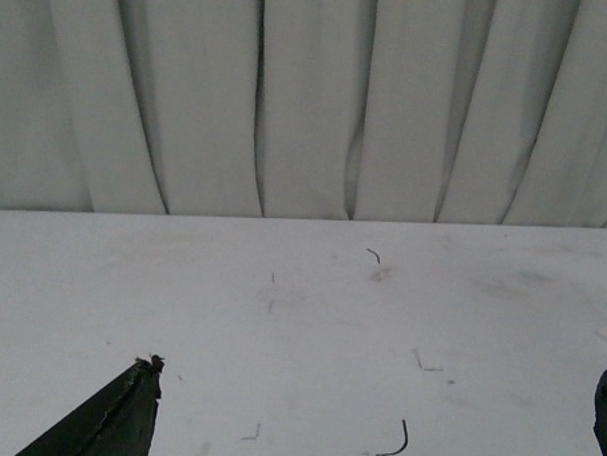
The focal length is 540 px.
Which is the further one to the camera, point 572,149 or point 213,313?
point 572,149

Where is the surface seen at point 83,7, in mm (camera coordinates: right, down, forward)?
(-218, -218, 543)

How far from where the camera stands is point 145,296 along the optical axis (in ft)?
1.813

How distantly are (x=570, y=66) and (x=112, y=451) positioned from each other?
60.3cm

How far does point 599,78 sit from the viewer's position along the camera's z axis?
0.556m

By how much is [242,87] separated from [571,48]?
34.7 cm

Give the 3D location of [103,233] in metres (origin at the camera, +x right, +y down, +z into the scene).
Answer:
(-0.245, 0.007, 0.663)

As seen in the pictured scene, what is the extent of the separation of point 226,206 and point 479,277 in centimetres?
32.3

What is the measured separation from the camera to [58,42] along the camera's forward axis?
56.3 cm

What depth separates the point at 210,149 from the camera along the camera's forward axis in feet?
2.082

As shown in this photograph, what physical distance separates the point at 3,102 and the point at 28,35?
89 mm

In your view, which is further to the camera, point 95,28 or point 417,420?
point 95,28

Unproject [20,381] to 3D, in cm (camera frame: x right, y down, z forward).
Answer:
(-23.5, 12.8, 44.4)

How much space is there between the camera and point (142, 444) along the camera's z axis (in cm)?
9.2

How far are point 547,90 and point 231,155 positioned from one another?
1.205ft

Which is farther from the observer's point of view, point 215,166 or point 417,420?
point 215,166

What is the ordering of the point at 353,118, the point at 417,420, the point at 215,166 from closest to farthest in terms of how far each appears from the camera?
the point at 417,420 → the point at 353,118 → the point at 215,166

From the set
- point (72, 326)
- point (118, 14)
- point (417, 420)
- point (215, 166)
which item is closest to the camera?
point (417, 420)

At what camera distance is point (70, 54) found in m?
0.569

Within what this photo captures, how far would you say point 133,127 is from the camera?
61.9 cm

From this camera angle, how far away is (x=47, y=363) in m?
0.464

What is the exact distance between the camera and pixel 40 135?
0.644m

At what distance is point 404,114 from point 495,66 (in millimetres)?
106
